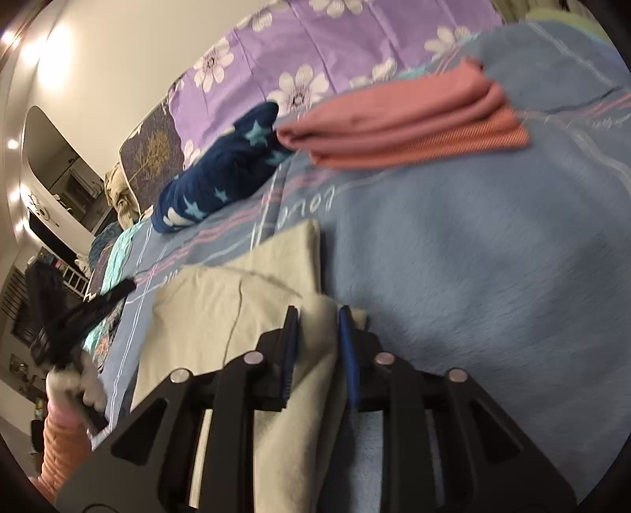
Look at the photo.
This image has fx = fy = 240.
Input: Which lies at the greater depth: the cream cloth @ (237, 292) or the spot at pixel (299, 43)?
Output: spot at pixel (299, 43)
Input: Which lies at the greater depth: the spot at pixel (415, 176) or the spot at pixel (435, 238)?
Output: spot at pixel (415, 176)
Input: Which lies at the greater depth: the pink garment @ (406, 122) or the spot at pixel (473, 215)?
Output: pink garment @ (406, 122)
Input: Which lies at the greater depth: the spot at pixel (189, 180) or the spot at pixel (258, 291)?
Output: spot at pixel (189, 180)
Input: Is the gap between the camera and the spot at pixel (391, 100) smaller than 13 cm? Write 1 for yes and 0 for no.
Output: 0
